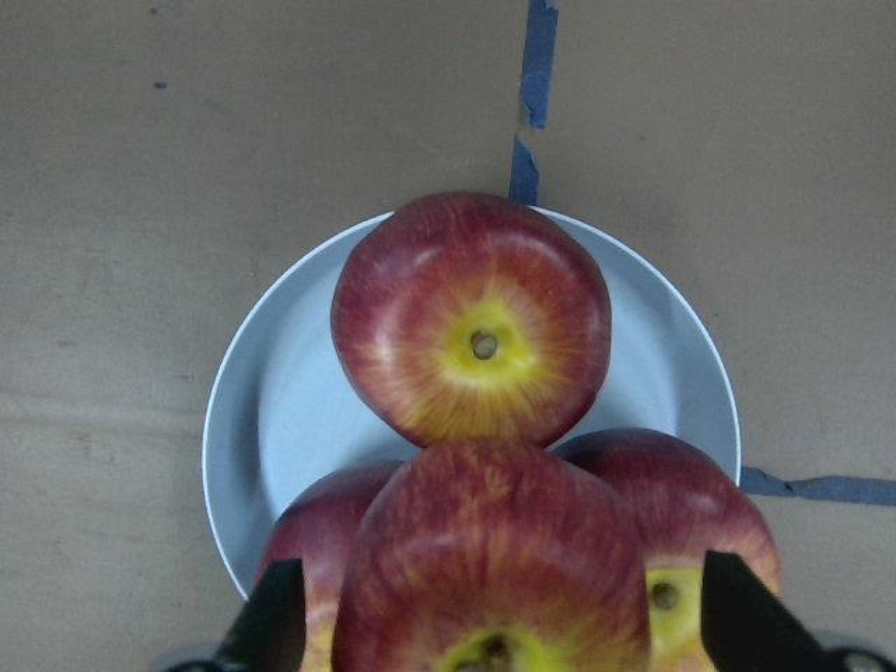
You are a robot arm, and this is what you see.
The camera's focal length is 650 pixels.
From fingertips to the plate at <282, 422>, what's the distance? approx 4.2 in
